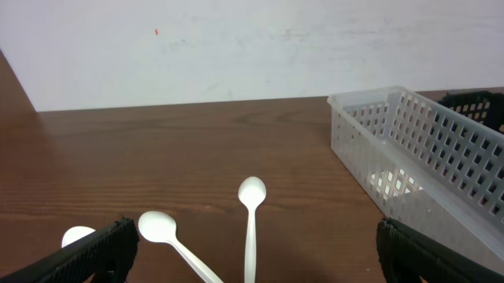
**Question:** Along the gripper's pointing direction, how far is the fingertip plane from the white basket at (426,164)? Report lengths in cm.
**Answer:** about 23.0 cm

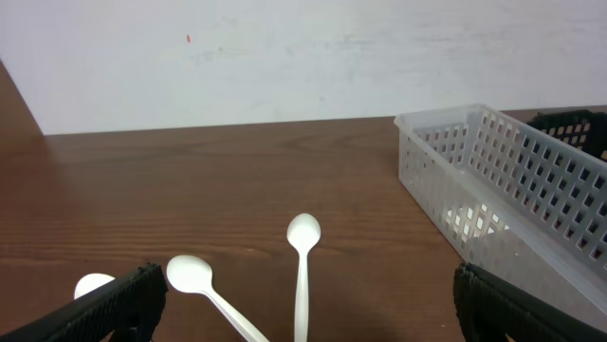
**Question:** Along the gripper's pointing direction, how far is the fingertip plane from the white basket at (512,191)? Report lengths in cm.
**Answer:** about 23.4 cm

